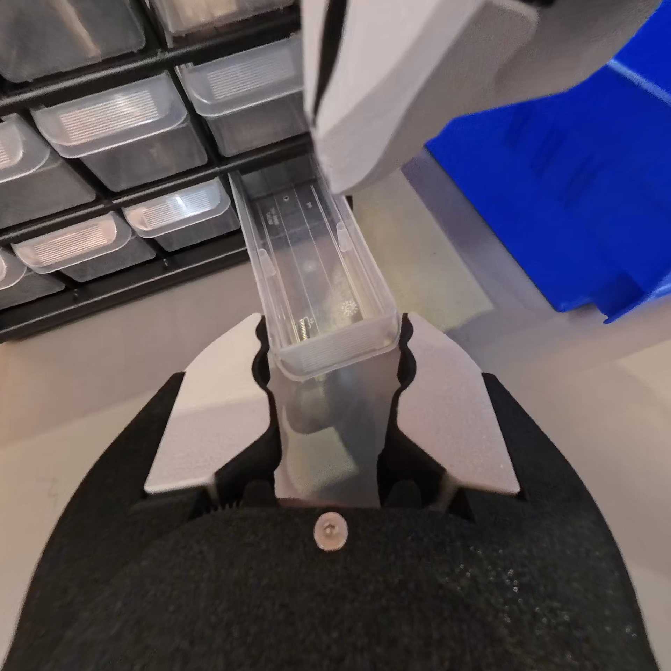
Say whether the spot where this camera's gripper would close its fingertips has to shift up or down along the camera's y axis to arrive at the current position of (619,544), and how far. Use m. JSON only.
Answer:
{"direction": "down", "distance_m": 0.102}

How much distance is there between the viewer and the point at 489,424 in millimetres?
73

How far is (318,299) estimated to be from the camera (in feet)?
0.566

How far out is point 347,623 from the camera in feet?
0.129

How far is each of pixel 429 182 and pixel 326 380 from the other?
177mm

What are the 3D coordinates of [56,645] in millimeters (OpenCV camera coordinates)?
(-40, 44, 40)

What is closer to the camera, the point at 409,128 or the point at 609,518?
the point at 409,128

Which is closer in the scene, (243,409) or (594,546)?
(594,546)

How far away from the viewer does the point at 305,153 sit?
0.163 m

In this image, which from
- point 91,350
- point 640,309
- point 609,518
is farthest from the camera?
point 91,350

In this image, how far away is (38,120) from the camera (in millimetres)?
111

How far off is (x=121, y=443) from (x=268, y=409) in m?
0.035

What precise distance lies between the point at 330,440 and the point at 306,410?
21 mm

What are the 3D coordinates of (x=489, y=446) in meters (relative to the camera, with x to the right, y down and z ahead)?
(0.037, 0.027, 0.067)

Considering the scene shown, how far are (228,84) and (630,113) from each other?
0.497ft

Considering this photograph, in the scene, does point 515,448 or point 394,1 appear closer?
point 394,1

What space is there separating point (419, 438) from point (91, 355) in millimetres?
217

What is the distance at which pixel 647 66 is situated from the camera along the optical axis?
9.06 inches

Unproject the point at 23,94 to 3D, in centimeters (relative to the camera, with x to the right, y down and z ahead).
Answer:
(-11.7, -9.0, 10.5)

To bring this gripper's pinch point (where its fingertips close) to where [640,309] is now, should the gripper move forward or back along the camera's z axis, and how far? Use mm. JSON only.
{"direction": "forward", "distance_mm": 23}

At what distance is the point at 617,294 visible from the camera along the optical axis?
0.422ft

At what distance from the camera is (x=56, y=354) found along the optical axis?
189 mm

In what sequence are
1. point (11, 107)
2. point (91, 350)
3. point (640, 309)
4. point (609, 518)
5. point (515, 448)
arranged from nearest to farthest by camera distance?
point (515, 448)
point (11, 107)
point (609, 518)
point (640, 309)
point (91, 350)

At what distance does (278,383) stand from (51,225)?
5.68 inches

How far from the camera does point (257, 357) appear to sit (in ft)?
0.316

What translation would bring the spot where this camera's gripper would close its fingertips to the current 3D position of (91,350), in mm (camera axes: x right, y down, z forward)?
(-161, 20, 45)

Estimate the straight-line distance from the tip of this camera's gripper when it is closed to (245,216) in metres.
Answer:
0.082
